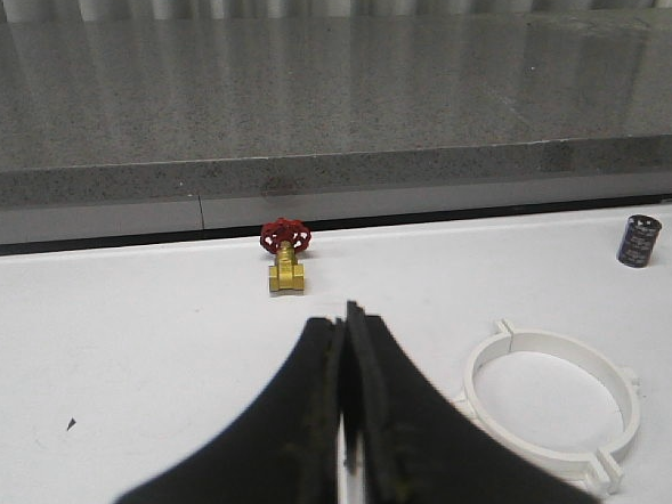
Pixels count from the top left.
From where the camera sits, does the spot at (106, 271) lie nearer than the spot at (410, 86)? Yes.
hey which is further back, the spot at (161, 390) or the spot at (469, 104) The spot at (469, 104).
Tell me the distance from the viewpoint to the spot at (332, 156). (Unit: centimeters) 56.8cm.
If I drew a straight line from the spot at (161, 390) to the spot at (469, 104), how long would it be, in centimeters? 47.3cm.
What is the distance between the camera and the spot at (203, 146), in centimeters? 58.4cm.
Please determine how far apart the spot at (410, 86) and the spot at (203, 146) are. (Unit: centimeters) 30.0cm.
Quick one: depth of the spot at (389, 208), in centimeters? 62.9cm.
